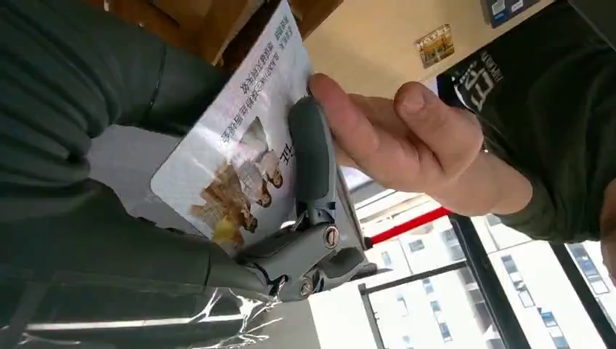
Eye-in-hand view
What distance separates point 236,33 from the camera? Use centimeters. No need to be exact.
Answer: 24 cm
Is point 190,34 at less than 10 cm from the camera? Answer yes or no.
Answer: No
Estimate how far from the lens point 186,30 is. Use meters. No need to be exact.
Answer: 0.28 m
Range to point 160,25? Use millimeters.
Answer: 263 mm
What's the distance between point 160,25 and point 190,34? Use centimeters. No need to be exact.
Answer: 3 cm
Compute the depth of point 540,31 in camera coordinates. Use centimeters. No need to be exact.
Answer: 59 cm
